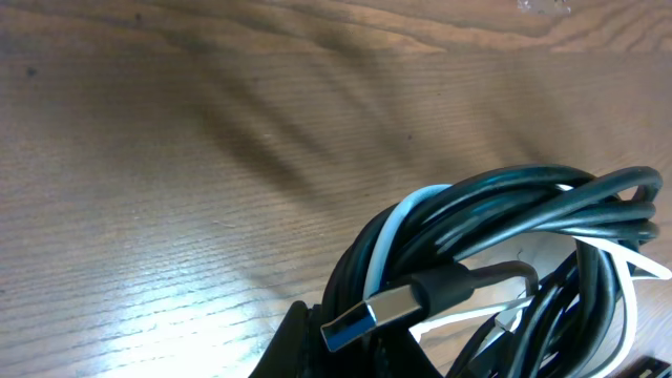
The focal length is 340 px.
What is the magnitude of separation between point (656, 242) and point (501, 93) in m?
0.33

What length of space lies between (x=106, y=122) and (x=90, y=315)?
103 millimetres

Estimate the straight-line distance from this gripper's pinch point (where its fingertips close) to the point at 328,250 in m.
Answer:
0.14

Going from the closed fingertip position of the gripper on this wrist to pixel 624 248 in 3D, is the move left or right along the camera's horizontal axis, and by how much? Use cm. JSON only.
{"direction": "right", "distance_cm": 9.2}

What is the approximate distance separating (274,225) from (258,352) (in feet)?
0.27

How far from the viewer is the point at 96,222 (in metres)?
0.18

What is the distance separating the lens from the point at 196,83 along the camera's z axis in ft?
0.64

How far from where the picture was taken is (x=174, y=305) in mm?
197

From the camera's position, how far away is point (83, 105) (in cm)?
17.4

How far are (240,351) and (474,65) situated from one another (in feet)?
0.93

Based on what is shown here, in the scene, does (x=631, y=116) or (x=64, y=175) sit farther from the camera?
(x=631, y=116)

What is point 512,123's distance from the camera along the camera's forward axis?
312 mm

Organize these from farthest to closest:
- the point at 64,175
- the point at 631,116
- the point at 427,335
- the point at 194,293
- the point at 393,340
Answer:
the point at 631,116, the point at 427,335, the point at 194,293, the point at 64,175, the point at 393,340

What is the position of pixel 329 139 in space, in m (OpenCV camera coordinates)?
(-0.007, -0.035, 0.234)

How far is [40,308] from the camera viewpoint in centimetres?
17.1

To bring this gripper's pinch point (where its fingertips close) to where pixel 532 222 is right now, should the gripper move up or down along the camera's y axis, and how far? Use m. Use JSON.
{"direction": "up", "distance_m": 0.025}

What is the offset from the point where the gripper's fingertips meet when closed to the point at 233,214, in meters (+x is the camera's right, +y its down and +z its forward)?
(-0.064, -0.019, 0.114)

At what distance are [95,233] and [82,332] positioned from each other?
53 millimetres

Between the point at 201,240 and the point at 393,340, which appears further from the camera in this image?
the point at 201,240

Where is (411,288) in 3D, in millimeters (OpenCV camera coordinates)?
(15, 20, 70)

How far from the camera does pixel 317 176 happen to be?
23.2 centimetres

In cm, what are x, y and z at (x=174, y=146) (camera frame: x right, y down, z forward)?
(-9.4, -2.5, 19.3)

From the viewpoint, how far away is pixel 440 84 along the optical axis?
0.27m

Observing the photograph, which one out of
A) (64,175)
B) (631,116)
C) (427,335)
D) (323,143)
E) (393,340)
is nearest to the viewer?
(393,340)

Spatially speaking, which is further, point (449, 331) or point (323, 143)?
point (449, 331)

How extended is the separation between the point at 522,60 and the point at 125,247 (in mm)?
350

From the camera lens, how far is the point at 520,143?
318 millimetres
